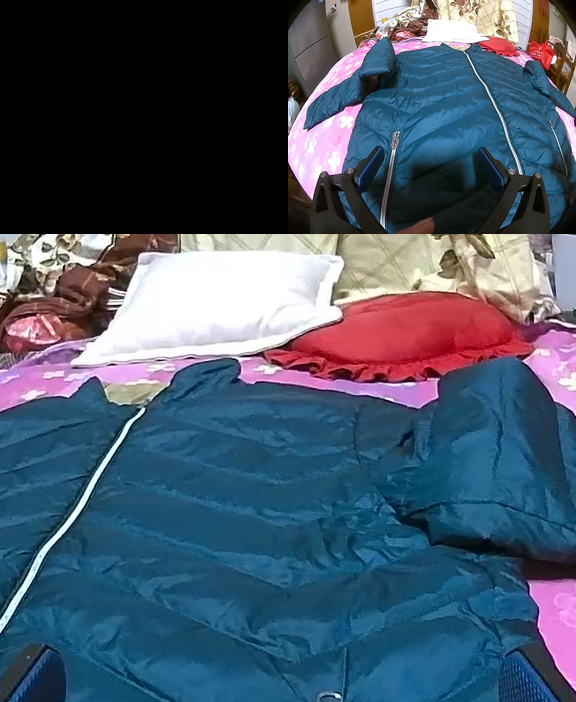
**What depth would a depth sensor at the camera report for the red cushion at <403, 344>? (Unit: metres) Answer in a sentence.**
The range from the camera to the red cushion at <403, 344> is 0.682m.

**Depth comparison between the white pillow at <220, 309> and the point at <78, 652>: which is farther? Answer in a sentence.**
Of the white pillow at <220, 309> and the point at <78, 652>, the one sitting further away is the white pillow at <220, 309>.

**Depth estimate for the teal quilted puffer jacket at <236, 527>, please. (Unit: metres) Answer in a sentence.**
The range from the camera to the teal quilted puffer jacket at <236, 527> is 0.328m.

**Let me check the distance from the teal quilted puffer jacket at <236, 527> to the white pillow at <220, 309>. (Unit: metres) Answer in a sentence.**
The estimated distance from the white pillow at <220, 309> to the teal quilted puffer jacket at <236, 527> is 0.544m.

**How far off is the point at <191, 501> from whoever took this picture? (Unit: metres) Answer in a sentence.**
The point at <191, 501> is at a depth of 0.362m.

